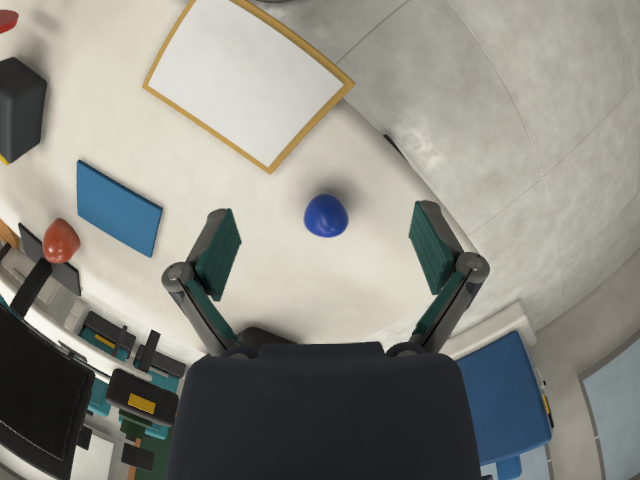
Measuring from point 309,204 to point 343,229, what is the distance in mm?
55

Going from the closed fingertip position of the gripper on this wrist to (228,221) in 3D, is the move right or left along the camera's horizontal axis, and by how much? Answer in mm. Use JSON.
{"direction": "left", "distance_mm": 49}

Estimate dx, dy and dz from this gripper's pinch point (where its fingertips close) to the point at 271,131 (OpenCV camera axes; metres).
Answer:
(-0.059, -0.118, 0.144)

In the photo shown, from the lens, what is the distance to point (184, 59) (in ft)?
0.696

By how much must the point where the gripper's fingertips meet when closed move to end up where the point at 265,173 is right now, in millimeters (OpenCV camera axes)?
(-75, -79, 194)

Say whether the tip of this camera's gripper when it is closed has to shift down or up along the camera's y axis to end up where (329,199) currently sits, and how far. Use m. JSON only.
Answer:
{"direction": "up", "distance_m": 0.041}

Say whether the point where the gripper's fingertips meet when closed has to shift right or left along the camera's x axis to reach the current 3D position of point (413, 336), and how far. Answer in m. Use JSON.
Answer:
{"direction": "right", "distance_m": 0.030}

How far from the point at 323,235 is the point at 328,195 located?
52 millimetres

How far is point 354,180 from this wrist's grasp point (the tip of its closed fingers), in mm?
217

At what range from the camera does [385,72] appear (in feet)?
2.714

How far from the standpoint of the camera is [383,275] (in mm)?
464

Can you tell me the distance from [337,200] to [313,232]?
0.052 metres

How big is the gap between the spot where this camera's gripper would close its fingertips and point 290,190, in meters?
0.223

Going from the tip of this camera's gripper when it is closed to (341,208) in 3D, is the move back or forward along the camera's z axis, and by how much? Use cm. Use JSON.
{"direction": "forward", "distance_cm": 19.1}

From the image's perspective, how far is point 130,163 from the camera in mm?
306

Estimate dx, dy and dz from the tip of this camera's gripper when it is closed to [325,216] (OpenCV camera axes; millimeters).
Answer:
(5, -19, 179)

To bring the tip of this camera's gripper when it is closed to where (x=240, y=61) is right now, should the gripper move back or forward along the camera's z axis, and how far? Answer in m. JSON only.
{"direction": "forward", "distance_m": 0.086}

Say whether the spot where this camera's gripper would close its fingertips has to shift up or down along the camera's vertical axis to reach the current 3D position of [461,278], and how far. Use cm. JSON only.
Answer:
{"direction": "down", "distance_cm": 2.5}

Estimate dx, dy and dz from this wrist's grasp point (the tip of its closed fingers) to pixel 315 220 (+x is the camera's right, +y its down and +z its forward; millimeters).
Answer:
(-8, -14, 183)

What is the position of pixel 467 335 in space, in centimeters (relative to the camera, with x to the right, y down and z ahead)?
(146.0, 94.6, 211.2)
